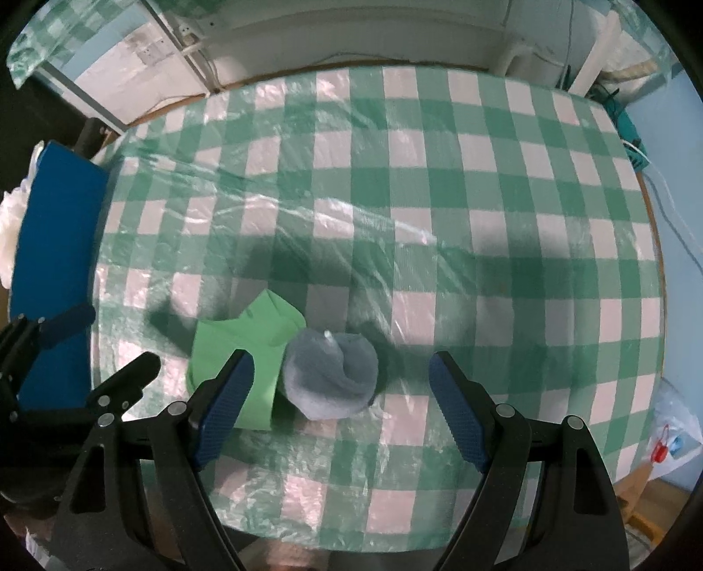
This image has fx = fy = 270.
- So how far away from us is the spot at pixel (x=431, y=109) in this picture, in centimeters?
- ~18.6 centimeters
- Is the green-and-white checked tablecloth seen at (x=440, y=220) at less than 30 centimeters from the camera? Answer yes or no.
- Yes
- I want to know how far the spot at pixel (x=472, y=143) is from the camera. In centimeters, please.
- ~18.1 centimeters
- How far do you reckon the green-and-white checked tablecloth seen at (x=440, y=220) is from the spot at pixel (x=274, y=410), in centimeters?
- ~17.7 centimeters
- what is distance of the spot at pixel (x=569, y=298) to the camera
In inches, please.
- ~6.0 inches
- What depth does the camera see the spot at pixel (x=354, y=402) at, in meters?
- ~0.142 meters
